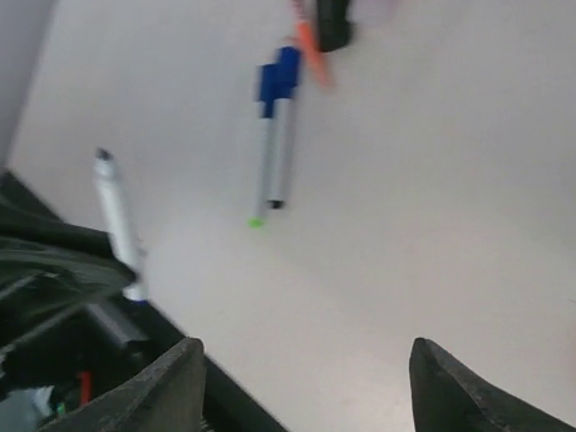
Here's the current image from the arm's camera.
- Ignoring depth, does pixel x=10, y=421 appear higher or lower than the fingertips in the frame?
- Lower.
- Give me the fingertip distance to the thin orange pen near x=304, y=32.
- Approximately 26.8 cm.
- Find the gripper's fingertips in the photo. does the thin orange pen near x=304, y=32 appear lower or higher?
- Higher.
